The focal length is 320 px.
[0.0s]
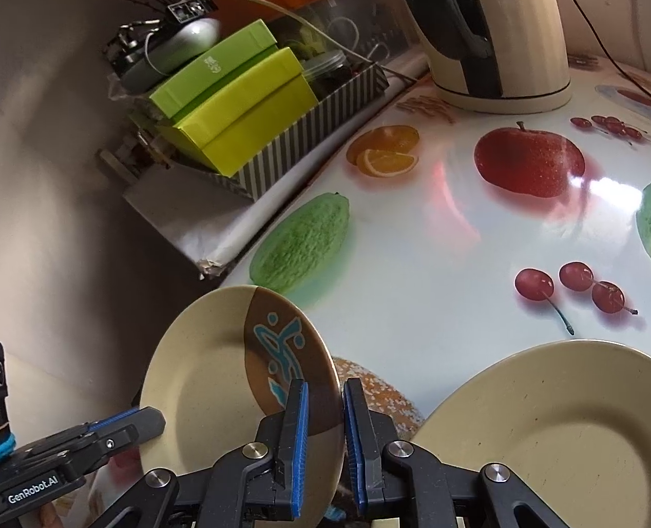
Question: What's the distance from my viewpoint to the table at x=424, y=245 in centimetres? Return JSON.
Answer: {"answer_cm": 17.6}

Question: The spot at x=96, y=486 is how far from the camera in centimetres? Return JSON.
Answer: {"answer_cm": 18.0}

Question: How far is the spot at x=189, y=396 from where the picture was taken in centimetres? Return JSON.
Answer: {"answer_cm": 16.3}

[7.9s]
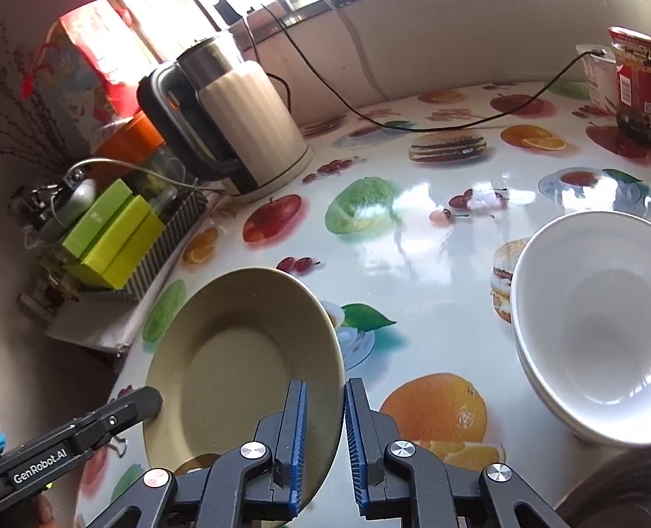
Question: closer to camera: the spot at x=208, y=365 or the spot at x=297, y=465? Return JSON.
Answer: {"answer": "spot at x=297, y=465"}

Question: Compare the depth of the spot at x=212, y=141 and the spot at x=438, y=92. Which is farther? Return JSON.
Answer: {"answer": "spot at x=438, y=92"}

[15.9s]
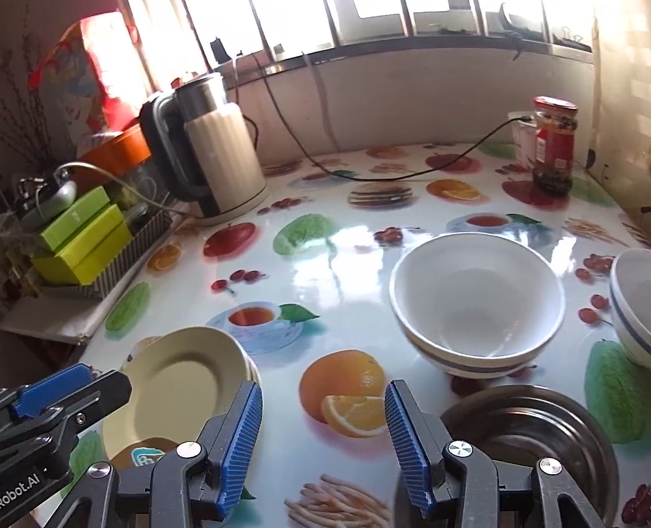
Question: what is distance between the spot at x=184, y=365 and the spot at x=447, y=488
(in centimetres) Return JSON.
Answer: {"answer_cm": 24.0}

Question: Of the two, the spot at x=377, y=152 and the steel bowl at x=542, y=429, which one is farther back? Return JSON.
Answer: {"answer": "spot at x=377, y=152"}

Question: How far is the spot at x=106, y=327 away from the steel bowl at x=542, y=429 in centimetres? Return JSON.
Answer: {"answer_cm": 49.2}

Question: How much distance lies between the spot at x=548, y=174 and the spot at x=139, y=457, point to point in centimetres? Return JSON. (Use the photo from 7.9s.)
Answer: {"answer_cm": 47.3}

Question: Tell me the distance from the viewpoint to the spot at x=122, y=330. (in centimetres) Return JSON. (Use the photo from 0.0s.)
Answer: {"answer_cm": 86.9}

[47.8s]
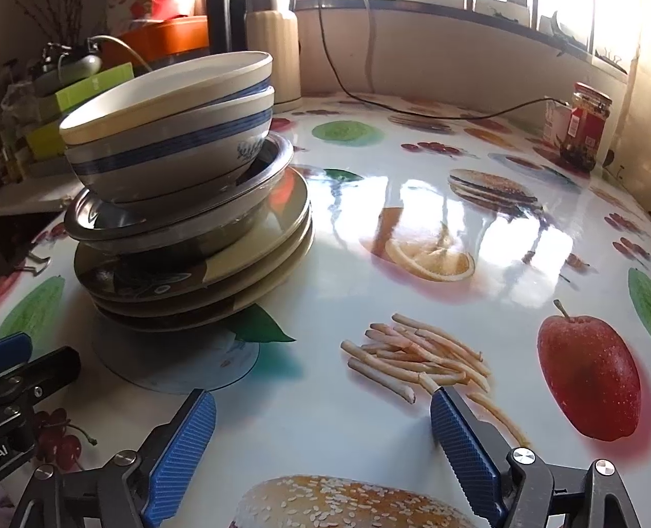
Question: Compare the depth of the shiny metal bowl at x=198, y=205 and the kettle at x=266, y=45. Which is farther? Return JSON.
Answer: {"answer": "kettle"}

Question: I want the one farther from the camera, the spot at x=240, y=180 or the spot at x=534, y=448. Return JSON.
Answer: {"answer": "spot at x=240, y=180"}

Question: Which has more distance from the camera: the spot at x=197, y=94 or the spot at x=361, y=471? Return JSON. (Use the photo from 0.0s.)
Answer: {"answer": "spot at x=197, y=94"}

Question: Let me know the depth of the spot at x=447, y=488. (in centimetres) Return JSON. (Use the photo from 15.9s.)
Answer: {"answer_cm": 6.0}

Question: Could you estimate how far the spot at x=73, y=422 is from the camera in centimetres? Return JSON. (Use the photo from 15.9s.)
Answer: {"answer_cm": 9.0}

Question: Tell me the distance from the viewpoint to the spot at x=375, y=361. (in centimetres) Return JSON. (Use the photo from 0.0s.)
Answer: {"answer_cm": 14.9}

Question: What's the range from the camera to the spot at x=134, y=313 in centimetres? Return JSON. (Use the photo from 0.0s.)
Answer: {"answer_cm": 88.9}

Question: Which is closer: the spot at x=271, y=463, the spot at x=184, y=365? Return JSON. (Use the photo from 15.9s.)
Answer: {"answer": "spot at x=271, y=463"}

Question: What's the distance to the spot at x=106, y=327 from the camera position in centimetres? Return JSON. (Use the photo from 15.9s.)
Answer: {"answer_cm": 36.0}

